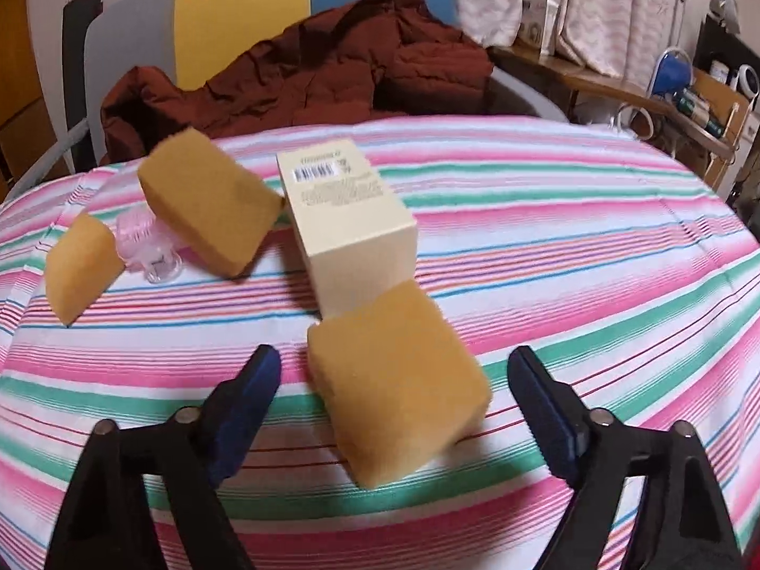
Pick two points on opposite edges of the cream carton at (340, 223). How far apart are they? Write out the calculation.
True span ≈ 5.1 cm
Opposite edges: (297, 238), (403, 203)
Span in pixels = √((403 − 297)² + (238 − 203)²) = 112 px
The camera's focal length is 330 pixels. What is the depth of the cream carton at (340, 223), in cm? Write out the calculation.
Distance = focal length × true span / span in pixels = 330 × 5.1 / 112 = 15.0 cm
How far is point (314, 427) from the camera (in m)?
0.12
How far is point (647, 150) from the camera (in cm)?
37.7
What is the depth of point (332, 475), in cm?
10.9
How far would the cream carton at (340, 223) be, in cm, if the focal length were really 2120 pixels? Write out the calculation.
Distance = focal length × true span / span in pixels = 2120 × 5.1 / 112 = 96.5 cm
